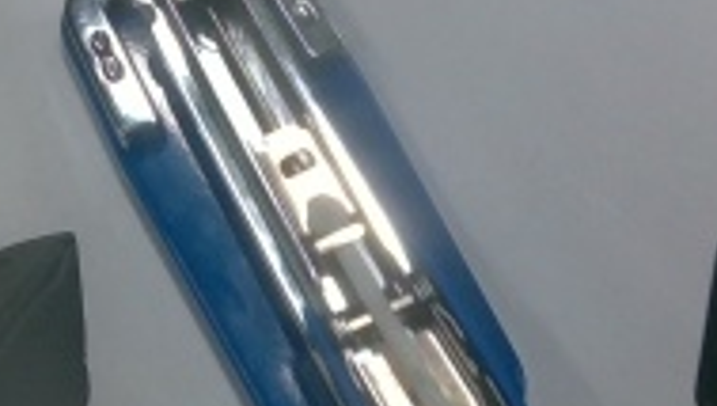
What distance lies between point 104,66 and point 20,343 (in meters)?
0.111

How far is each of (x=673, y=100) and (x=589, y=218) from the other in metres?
0.039

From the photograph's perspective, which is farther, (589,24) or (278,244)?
(589,24)

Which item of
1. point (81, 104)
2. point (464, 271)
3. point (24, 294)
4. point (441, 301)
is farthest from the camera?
point (81, 104)

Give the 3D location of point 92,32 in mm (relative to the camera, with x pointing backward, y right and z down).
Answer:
(-180, -59, -38)

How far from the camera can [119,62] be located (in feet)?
0.576

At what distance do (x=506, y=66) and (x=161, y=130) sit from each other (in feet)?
0.275

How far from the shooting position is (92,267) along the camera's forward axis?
17.3 cm

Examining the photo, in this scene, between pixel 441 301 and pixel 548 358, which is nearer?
pixel 441 301

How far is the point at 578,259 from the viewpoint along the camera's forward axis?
0.180 meters

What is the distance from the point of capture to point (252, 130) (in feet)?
0.510

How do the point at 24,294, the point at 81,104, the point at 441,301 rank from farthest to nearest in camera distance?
the point at 81,104
the point at 441,301
the point at 24,294

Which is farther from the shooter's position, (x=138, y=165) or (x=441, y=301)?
(x=138, y=165)

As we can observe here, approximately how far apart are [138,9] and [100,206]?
0.043 metres

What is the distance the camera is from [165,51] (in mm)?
169

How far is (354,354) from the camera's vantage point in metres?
0.136

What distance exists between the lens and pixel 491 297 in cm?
17.5

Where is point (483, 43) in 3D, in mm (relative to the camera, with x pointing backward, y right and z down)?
(-203, 30, -39)

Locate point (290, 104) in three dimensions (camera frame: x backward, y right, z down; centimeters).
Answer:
(-15.7, -1.3, -1.9)

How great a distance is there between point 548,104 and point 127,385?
0.114 metres

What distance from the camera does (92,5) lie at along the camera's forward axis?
18.3cm

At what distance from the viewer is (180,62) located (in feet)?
0.547

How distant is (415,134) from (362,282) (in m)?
0.059
